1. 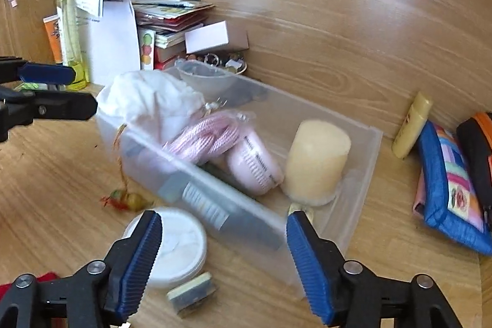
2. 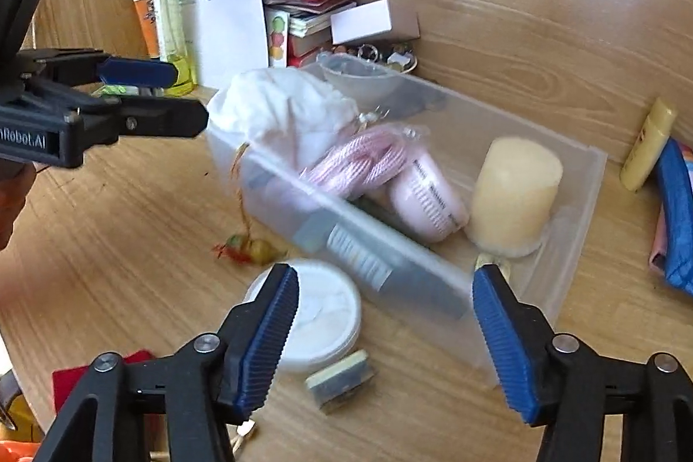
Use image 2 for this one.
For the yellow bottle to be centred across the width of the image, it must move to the left.
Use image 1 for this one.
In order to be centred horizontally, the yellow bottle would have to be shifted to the left.
